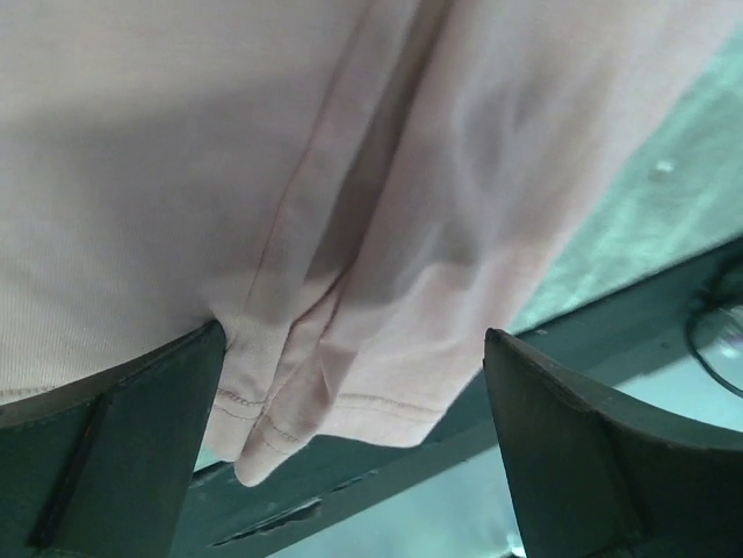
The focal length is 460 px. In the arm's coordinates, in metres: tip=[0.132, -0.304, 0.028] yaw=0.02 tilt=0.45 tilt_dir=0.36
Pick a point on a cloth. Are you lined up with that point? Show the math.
Cloth: pixel (352, 180)
Spot straight below the gripper: (341, 317)
Error right in the picture ~ 0.007 m
Error up in the picture ~ 0.048 m
Picture right, in the arm's axes = (cos(yaw), sin(yaw)) = (cos(0.02), sin(0.02)) = (1.000, 0.020)
Picture up, in the arm's axes = (-sin(yaw), cos(yaw)) = (-0.020, 1.000)
Move = error right * picture right + error up * picture up = 0.007 * (1.000, 0.020) + 0.048 * (-0.020, 1.000) = (0.006, 0.048) m
New position = tip + move = (0.132, -0.304) + (0.006, 0.048) = (0.138, -0.256) m
Length of the move = sqrt(0.006**2 + 0.048**2) = 0.048 m
Lined up (within 0.02 m)? 0.048 >= 0.02, so no
